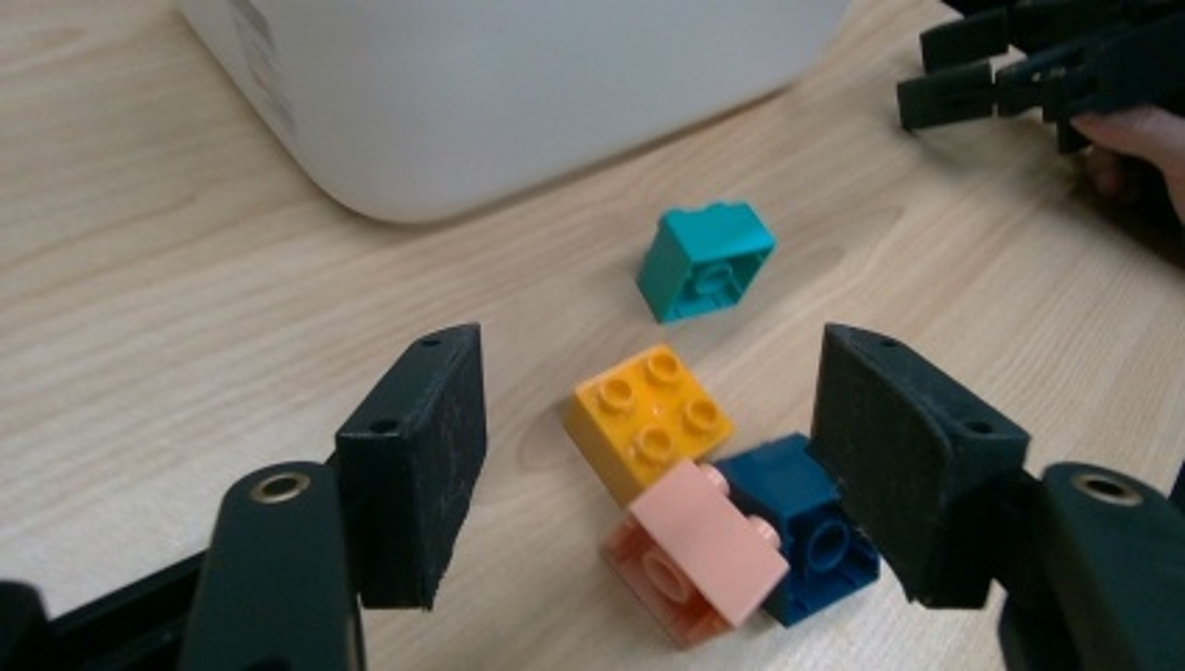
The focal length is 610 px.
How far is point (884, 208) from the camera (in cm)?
26.2
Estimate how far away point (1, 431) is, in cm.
13.8
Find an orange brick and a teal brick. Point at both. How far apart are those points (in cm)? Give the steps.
Orange brick: at (644, 417), depth ≈ 15.5 cm
Teal brick: at (705, 258), depth ≈ 17.5 cm
Offset across the image ≈ 4.7 cm
Depth offset = 17.5 - 15.5 = 2.0 cm
Distance = √(offset across the image² + depth offset²) = √(4.7² + 2.0²) = 5.1 cm
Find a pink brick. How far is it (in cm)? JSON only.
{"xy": [697, 549], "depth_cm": 12.5}
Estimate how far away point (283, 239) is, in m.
0.185
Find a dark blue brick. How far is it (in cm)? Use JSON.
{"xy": [803, 540], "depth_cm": 14.2}
